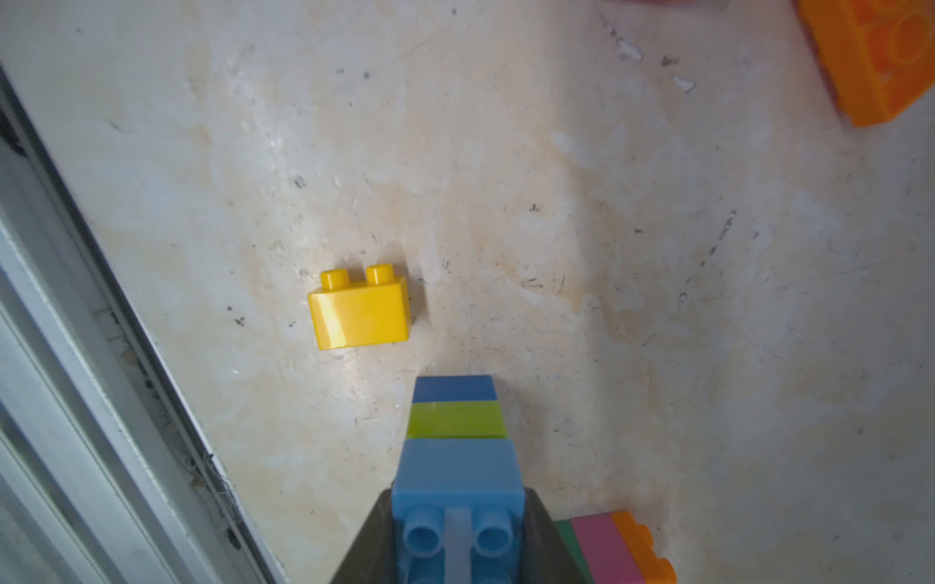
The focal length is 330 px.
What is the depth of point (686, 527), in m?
0.159
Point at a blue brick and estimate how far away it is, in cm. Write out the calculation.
Position in the image: (459, 388)
Edges: (414, 389), (494, 387)
Size in pixels = √((494 - 414)² + (389 - 387)²) = 80 px
Real size ≈ 2.9 cm
Distance from the camera = focal length × real size / size in pixels = 330 × 2.9 / 80 = 12.0 cm
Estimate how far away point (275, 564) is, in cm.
15.8
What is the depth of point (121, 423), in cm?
13.4
